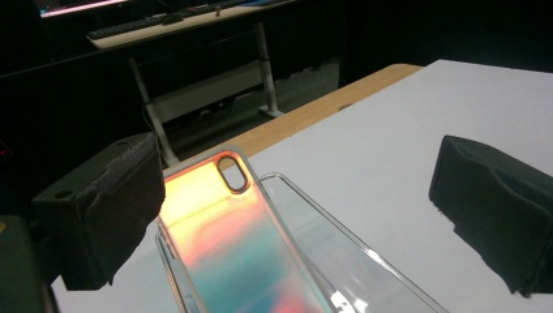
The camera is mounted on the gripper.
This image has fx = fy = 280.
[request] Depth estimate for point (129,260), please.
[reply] Estimated at 265 mm.
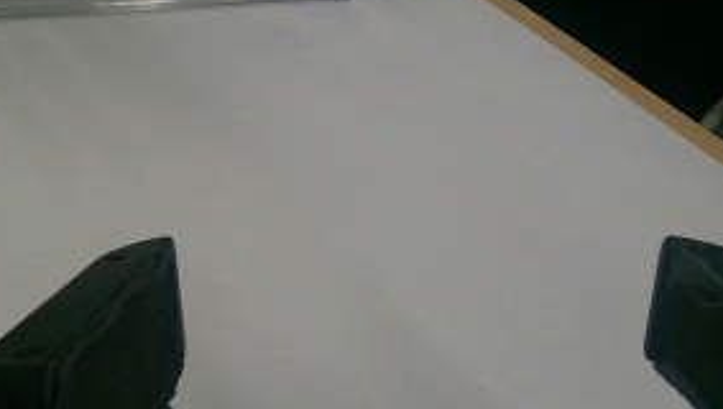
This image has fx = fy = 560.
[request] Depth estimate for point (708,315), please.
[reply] Estimated at 78 mm.
